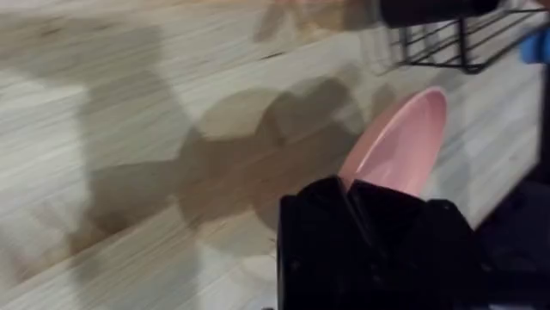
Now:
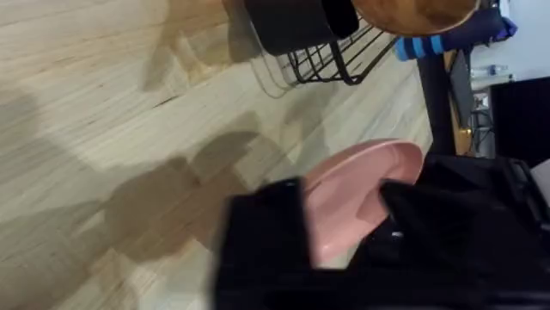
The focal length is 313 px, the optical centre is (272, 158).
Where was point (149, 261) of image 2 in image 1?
[226, 204]
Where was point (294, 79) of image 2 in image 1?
[400, 59]
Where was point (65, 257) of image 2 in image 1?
[160, 180]
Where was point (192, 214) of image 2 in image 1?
[271, 172]
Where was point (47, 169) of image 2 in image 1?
[161, 96]
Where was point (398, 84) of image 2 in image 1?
[513, 89]
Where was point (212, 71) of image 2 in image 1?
[321, 34]
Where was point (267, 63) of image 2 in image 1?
[376, 36]
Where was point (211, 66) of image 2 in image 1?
[322, 29]
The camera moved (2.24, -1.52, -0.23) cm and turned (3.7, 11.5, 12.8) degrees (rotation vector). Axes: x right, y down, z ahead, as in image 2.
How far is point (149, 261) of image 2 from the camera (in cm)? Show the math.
Match in image 1: (226, 204)
Lens distortion: small
Corrected for the turn = (226, 204) rotated by (-3.7, -11.5, -12.8) degrees = (173, 244)
Shift in x = 173 - 149 = 24 px
Pixels from centre = 173 - 272 = -99 px
Depth = (focal length * move right - pixels from centre * move ahead) / shift = (313 * 2.24 - (-99) * (-0.23)) / 24 = (701.12 - 22.77) / 24 = 678.35 / 24 = 28.3 cm
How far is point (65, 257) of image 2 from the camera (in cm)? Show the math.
Match in image 1: (160, 180)
Lens distortion: small
Corrected for the turn = (160, 180) rotated by (-3.7, -11.5, -12.8) degrees = (93, 238)
Shift in x = 93 - 65 = 28 px
Pixels from centre = 93 - 272 = -179 px
Depth = (focal length * move right - pixels from centre * move ahead) / shift = (313 * 2.24 - (-179) * (-0.23)) / 28 = (701.12 - 41.17) / 28 = 659.95 / 28 = 23.6 cm
